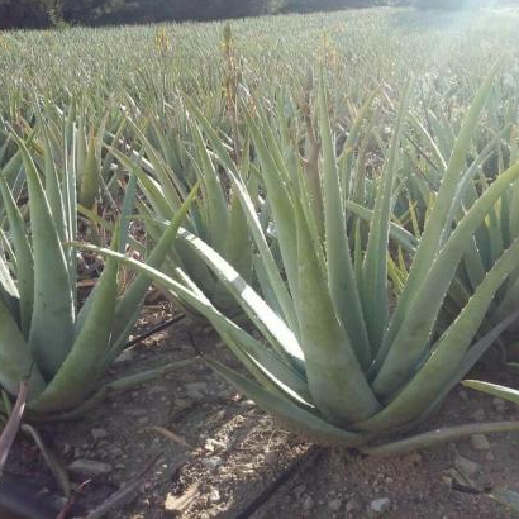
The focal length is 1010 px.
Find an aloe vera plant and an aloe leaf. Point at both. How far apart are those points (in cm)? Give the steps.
Aloe vera plant: pixel (348, 290), depth: about 163.9 cm
Aloe leaf: pixel (339, 246), depth: about 160.2 cm
Difference across the image: about 7.3 cm
Depth difference = 163.9 - 160.2 = 3.7 cm
Distance = sqrt(difference across the image^2 + depth difference^2) = sqrt(7.3^2 + 3.7^2) = 8.2 cm
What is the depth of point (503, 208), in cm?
200.6
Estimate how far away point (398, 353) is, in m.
1.604
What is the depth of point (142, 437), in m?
1.826
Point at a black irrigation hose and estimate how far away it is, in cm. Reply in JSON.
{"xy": [155, 331], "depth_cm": 213.3}
